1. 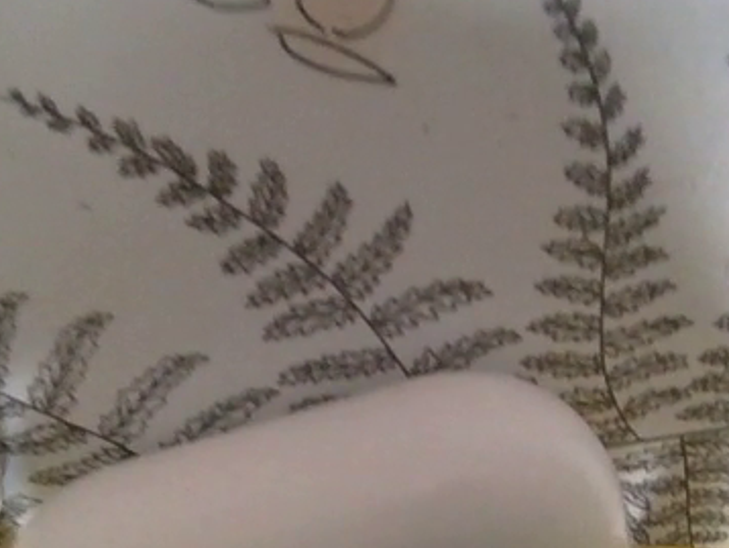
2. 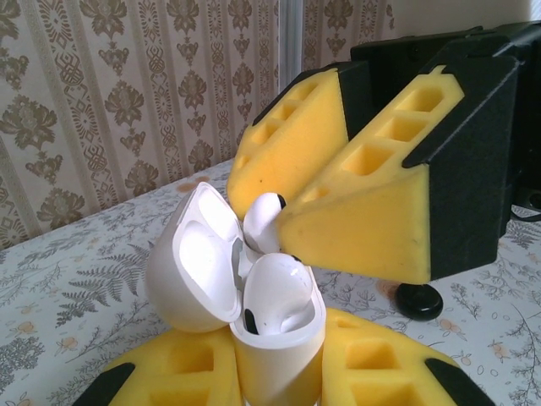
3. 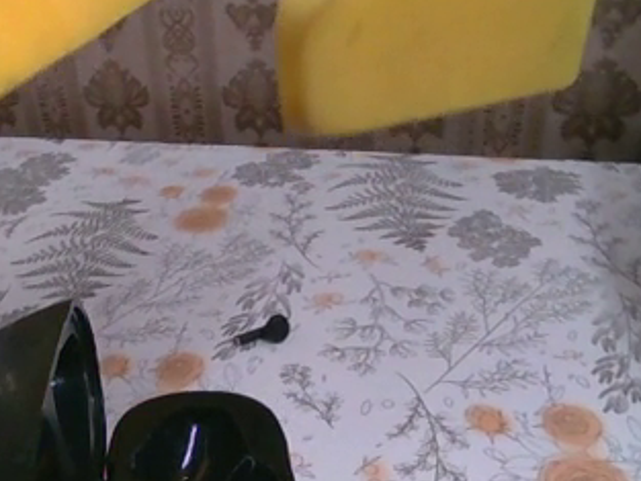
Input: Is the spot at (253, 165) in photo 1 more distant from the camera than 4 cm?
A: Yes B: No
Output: A
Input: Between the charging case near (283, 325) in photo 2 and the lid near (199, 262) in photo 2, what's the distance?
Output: 2.2 cm.
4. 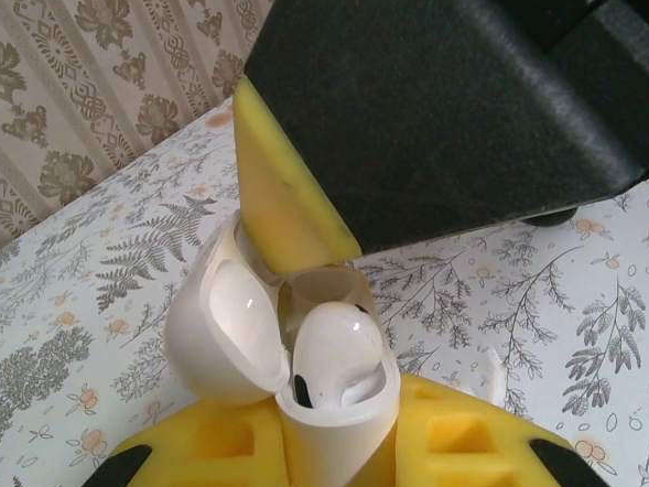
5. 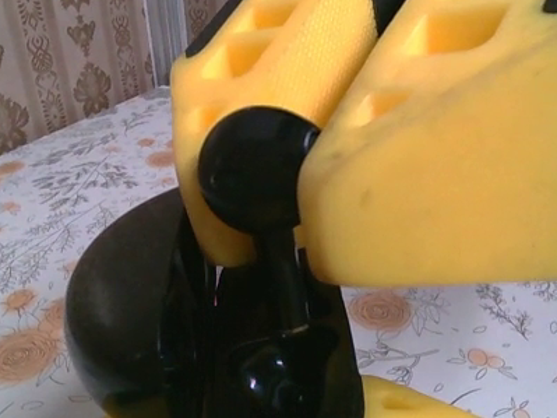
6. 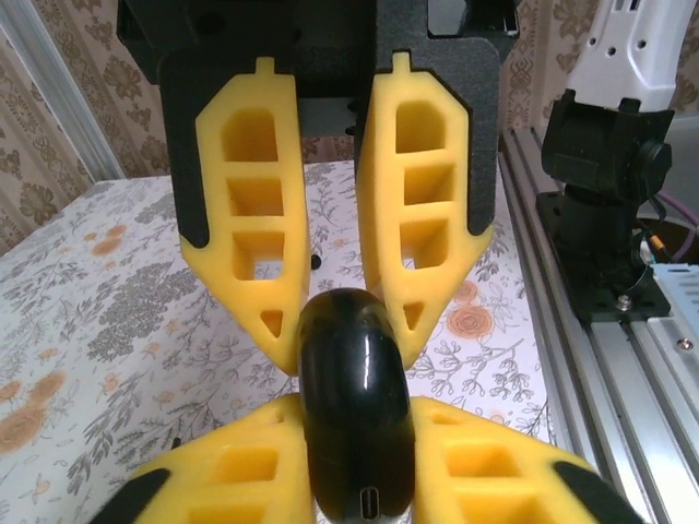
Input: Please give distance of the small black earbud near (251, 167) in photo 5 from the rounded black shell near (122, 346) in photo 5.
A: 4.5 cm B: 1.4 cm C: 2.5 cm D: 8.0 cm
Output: C
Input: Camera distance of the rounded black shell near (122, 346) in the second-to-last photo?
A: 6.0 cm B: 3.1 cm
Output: A
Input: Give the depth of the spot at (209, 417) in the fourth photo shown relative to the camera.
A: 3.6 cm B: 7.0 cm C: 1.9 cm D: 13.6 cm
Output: B
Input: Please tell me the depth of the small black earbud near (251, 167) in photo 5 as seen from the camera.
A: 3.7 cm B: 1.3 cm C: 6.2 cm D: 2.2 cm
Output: C
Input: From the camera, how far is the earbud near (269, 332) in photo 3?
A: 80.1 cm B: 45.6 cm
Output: B
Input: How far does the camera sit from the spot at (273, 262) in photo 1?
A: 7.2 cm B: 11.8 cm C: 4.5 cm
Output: A
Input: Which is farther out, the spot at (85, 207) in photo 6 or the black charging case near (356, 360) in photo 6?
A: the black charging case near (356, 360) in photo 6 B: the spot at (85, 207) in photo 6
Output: B
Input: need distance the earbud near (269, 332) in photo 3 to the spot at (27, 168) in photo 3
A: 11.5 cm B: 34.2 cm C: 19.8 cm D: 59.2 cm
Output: B
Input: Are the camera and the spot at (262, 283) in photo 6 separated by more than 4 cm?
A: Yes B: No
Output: A
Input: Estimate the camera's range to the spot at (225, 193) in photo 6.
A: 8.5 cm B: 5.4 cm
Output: A
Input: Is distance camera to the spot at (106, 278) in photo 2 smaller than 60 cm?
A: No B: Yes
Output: B
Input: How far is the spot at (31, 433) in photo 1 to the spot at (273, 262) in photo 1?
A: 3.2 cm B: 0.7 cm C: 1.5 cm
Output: A
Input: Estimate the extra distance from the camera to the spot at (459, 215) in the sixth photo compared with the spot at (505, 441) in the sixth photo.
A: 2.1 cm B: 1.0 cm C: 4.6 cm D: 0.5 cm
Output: A
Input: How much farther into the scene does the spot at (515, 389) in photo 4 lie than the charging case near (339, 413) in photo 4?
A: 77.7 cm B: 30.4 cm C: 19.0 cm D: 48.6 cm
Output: C
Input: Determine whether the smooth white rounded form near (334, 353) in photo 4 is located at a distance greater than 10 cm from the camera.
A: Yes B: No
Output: B
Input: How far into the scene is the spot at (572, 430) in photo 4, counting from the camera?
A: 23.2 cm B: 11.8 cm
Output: A
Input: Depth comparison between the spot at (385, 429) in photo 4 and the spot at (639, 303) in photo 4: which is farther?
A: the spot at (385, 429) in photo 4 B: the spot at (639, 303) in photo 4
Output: B
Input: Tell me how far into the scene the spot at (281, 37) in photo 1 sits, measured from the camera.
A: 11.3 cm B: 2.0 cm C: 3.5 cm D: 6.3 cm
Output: D
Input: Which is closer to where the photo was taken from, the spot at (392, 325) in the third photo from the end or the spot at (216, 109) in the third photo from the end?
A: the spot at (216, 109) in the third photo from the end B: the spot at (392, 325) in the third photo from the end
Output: B
